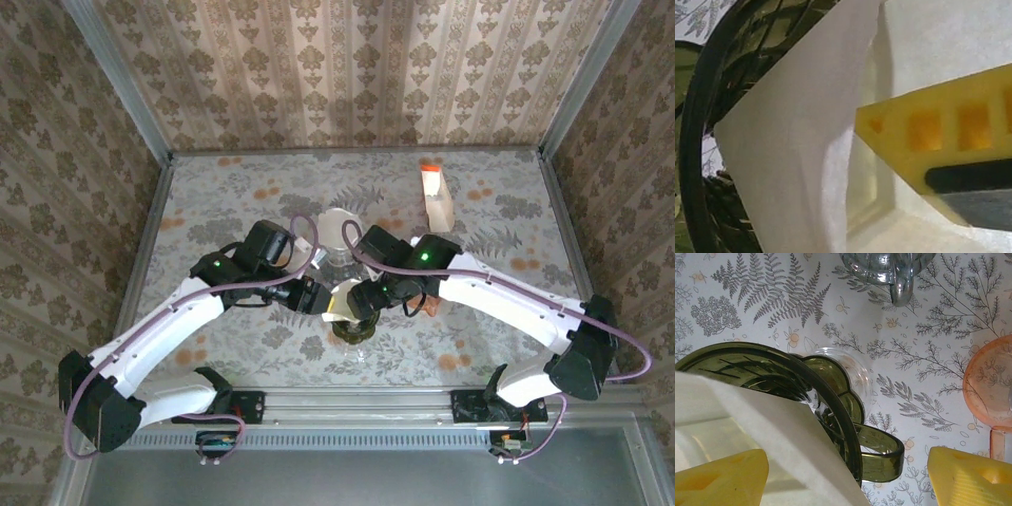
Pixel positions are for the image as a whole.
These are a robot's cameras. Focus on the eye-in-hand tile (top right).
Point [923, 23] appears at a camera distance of 14.1 centimeters.
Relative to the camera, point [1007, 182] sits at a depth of 9.2 centimeters.
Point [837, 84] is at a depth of 9.6 centimeters.
